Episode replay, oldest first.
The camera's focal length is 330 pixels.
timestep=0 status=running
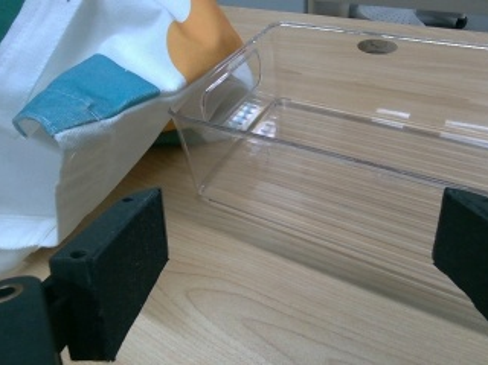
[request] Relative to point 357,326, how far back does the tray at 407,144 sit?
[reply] 10 centimetres
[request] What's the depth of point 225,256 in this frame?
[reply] 22 centimetres
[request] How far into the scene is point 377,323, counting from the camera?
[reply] 17 centimetres
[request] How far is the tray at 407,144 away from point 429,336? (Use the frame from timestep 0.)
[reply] 16 centimetres
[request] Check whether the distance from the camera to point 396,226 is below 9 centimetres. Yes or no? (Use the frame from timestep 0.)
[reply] No
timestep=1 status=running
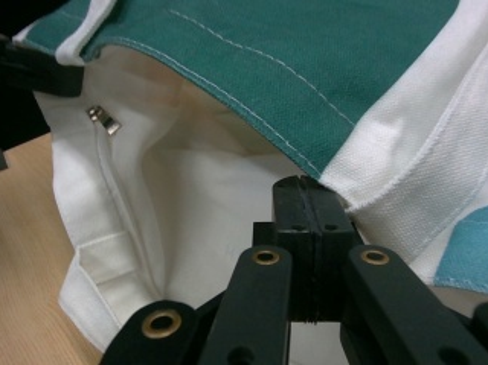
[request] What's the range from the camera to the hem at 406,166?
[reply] 9 centimetres
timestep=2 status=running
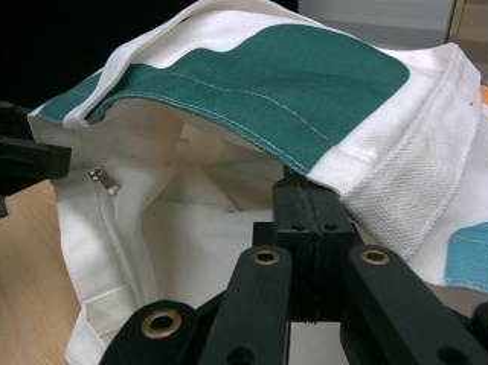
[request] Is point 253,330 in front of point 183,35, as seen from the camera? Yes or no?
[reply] Yes
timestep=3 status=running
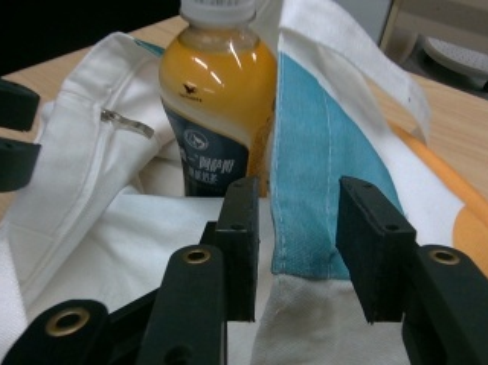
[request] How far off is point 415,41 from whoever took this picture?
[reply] 173 centimetres
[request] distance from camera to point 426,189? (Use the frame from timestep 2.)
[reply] 10 centimetres
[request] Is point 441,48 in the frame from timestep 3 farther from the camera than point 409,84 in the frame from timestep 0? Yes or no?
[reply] Yes
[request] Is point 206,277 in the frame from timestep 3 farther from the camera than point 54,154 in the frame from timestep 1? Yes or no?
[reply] No
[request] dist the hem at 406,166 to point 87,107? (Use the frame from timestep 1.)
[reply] 20 centimetres
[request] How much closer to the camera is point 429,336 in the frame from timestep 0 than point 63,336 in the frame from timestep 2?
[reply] 9 centimetres
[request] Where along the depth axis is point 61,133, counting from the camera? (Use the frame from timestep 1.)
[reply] 22 centimetres
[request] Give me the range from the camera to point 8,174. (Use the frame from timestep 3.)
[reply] 14 centimetres
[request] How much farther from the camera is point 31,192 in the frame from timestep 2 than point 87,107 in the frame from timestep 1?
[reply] 20 centimetres
